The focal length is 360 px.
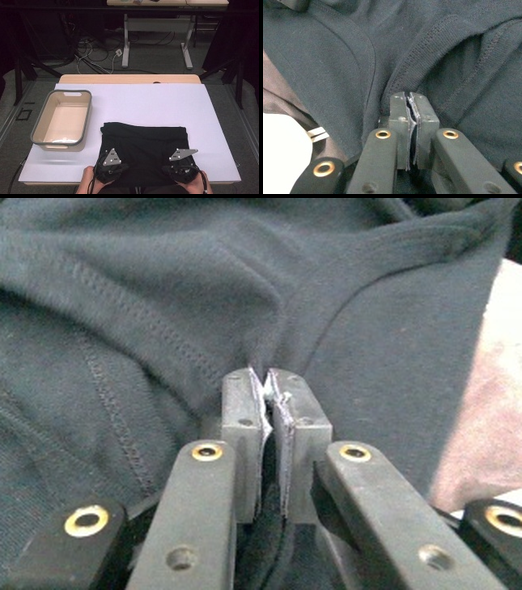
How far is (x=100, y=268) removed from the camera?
0.114 meters

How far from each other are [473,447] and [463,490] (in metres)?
0.029

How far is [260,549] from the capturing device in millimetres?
93

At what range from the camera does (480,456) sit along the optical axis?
9.33 inches

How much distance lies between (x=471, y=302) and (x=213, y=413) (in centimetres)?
13.8

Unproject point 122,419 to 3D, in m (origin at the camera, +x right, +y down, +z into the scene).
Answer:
(-0.040, 0.007, 0.099)

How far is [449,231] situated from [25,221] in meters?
0.193

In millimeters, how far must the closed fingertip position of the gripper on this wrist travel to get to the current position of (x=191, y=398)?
23

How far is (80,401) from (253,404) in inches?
2.01

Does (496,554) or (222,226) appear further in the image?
(222,226)

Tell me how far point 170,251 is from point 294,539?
9.9 cm

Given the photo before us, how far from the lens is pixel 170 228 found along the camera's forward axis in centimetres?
16.3

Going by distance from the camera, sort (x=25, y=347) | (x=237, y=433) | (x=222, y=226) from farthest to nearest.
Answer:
1. (x=222, y=226)
2. (x=25, y=347)
3. (x=237, y=433)

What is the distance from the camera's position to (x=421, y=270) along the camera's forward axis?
0.184 meters

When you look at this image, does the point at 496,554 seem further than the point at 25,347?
No

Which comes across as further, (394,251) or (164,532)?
(394,251)

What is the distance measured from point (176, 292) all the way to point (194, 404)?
4.1cm

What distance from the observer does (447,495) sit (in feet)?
0.767

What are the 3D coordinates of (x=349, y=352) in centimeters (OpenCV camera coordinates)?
(3.5, -1.6, 14.2)

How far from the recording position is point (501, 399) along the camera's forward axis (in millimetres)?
241

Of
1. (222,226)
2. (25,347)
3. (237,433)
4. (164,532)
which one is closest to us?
(164,532)

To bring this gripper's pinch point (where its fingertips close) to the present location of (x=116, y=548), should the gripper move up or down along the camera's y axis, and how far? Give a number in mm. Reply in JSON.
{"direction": "down", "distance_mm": 22}

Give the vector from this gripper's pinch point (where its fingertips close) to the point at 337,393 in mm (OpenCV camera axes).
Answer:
(25, -2, 15)

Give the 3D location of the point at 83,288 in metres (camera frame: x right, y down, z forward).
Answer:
(-0.057, -0.034, 0.110)

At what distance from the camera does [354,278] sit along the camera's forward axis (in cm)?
16.8

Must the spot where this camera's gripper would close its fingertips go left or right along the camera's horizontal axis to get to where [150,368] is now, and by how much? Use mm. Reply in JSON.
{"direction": "left", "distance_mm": 36}

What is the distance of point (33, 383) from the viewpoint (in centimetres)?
9.8
